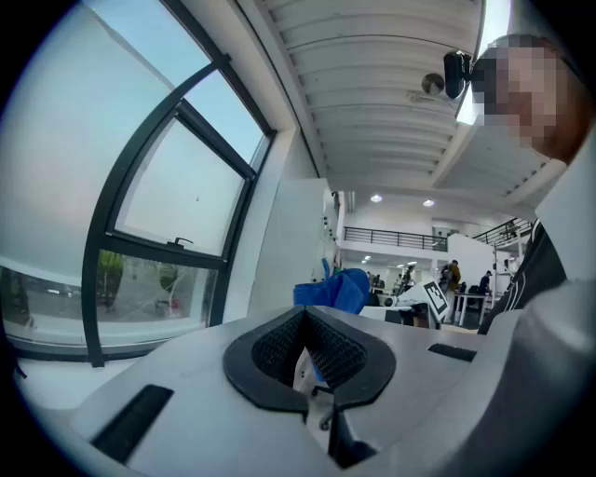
Prompt: Which of pixel (x=209, y=255) and pixel (x=220, y=331) is the camera farther from?
(A) pixel (x=209, y=255)
(B) pixel (x=220, y=331)
Response: A

Prompt: how far apart pixel (x=236, y=231) and pixel (x=220, y=331)
(A) 1.846 m
(B) 1.172 m
Response: B

Prompt: Could you figure out which of pixel (x=260, y=264) and pixel (x=358, y=347) is farther away?
(A) pixel (x=358, y=347)
(B) pixel (x=260, y=264)
Response: B

Prompt: I'd like the distance from the camera to pixel (x=236, y=231).
(A) 0.613 m
(B) 3.714 m
(C) 1.118 m
(D) 2.037 m
Response: C

Prompt: distance camera pixel (x=212, y=254)
(A) 0.955 m
(B) 1.687 m
Response: A

